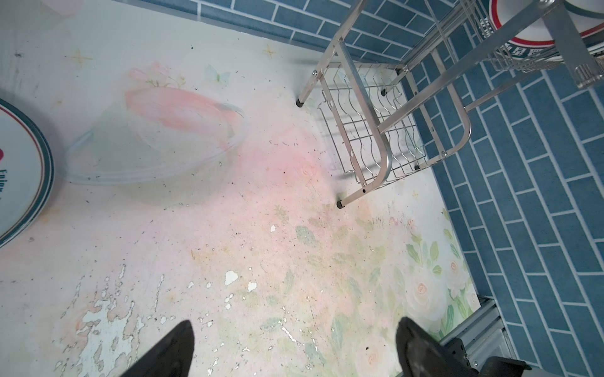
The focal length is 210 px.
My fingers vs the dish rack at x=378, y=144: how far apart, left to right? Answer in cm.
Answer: right: 12.4 centimeters
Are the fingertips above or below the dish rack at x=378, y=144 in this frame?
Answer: below
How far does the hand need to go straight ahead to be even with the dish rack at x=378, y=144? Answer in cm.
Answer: 25.5 centimeters
